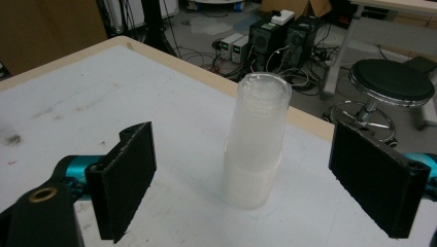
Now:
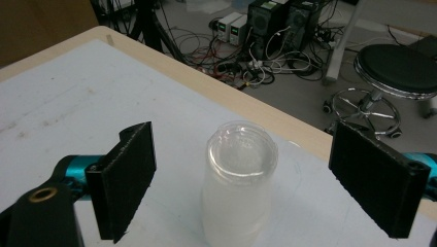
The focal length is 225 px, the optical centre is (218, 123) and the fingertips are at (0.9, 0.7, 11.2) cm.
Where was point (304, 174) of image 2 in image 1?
[308, 150]
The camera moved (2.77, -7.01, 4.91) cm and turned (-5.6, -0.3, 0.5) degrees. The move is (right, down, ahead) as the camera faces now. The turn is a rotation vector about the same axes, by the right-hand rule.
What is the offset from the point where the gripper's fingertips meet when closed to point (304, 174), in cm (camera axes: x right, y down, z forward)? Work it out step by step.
In image 1: (308, 150)
Lens distortion: small
Without the rotation = (308, 150) rotated by (5.6, 0.3, -0.5) degrees = (309, 127)
Disparity in y = 127 - 174 = -47 px
Pixels from centre = 127 - 123 = 4 px
Depth = (focal length * move down - pixels from centre * move ahead) / disparity = (225 * (-7.01) - 4 * 4.91) / (-47) = (-1577.25 - 19.64) / (-47) = -1596.89 / (-47) = 34.0 cm
Right of the camera = (x - centre x) * depth / focal length = (304 - 218) * 34.0 / 225 = 13.0 cm
Down from the camera = (y - centre y) * depth / focal length = (174 - 123) * 34.0 / 225 = 7.7 cm
From the fingertips = (right, down, depth) - fingertips = (13.0, 7.7, 34.0) - (0.9, 0.7, 11.2) = (12.1, 7.0, 22.8) cm
Between the fingers? no
